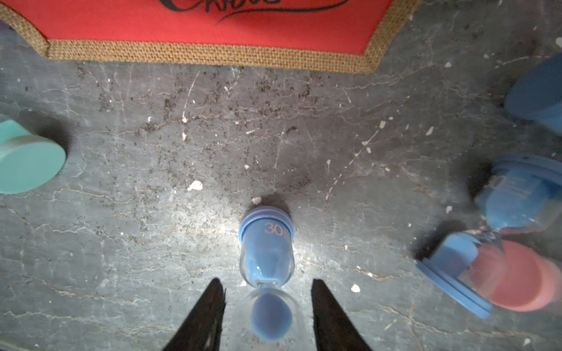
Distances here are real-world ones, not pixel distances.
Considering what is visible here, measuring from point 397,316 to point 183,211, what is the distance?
0.680ft

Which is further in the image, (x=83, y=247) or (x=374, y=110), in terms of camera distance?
(x=83, y=247)

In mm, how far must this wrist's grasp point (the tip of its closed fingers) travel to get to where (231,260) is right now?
87

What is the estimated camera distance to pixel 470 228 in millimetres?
163

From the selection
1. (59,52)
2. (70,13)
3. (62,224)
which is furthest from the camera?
(62,224)

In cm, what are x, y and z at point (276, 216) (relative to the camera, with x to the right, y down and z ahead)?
(0.3, 2.9, 15.4)

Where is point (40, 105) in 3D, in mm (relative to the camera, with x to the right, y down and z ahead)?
(-187, -53, 158)

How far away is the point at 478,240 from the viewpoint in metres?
0.145

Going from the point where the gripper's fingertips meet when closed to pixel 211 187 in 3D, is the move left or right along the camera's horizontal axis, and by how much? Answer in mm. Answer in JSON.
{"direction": "left", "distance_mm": 51}

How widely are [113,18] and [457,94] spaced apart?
24.9cm

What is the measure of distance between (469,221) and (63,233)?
0.347 metres

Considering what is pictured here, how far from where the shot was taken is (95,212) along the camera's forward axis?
0.170 m

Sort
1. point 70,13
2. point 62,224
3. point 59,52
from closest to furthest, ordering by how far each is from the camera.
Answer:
1. point 70,13
2. point 59,52
3. point 62,224

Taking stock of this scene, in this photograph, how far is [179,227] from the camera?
169mm

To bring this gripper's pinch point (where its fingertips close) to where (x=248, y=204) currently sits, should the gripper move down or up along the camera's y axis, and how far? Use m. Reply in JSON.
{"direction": "up", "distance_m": 0.028}

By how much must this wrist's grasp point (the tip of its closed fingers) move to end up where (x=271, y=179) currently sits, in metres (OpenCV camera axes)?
(-0.001, -0.048, 0.066)

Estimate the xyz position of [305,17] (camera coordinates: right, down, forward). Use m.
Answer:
(0.021, -0.091, 0.121)

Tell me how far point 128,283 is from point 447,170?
28.7 cm

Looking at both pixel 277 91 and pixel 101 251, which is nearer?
pixel 277 91

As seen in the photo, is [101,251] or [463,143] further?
[101,251]

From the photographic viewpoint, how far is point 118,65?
153mm

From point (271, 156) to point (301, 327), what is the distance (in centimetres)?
10.7

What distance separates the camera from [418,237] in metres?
0.165

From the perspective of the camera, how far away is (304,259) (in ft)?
0.558

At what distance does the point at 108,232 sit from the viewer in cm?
17.2

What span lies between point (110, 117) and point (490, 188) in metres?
0.291

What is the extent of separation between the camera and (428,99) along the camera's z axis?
149mm
